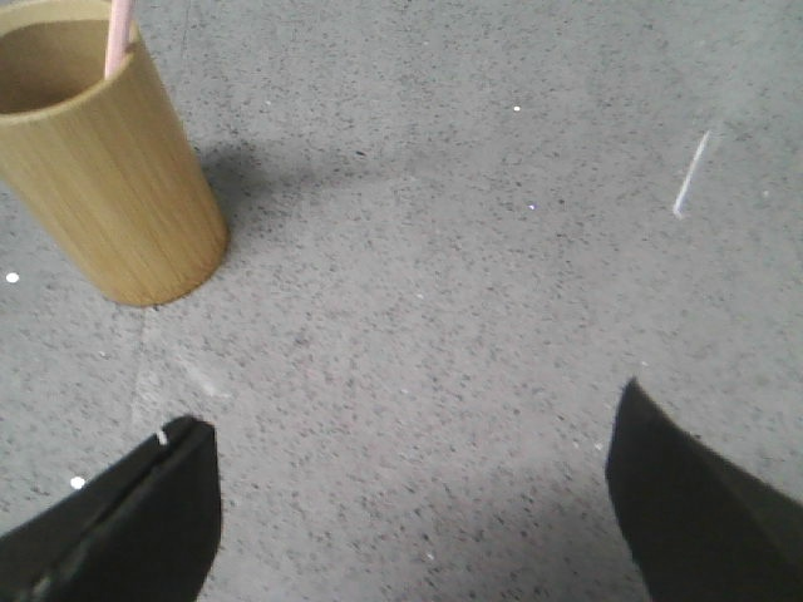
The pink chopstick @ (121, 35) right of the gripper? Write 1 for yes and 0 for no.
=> 0
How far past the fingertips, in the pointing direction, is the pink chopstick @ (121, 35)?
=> 161 millimeters
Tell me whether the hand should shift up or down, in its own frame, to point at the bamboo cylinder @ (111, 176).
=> up
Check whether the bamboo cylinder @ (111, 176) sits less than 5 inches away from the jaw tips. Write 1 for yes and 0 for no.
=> 0
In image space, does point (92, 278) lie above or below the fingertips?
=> above
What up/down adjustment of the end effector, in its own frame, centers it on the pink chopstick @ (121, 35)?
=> up by 77 millimeters
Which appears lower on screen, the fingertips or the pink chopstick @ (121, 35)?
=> the fingertips
